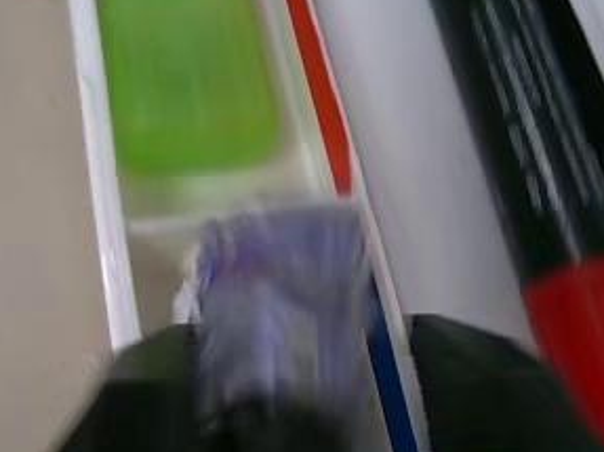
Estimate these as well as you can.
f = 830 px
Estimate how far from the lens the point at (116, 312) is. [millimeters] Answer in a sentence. Seen from the camera, the point at (116, 312) lies at a depth of 127 millimetres.
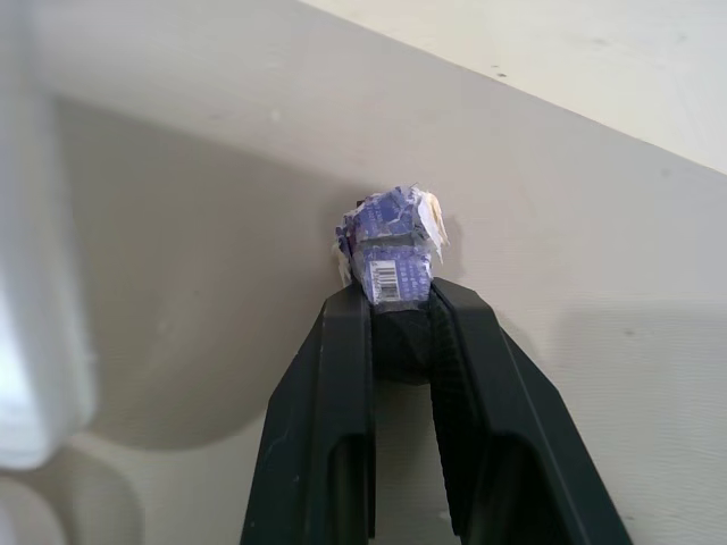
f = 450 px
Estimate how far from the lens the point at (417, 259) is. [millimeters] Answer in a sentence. Seen from the camera, the point at (417, 259) lies at a depth of 93 millimetres.
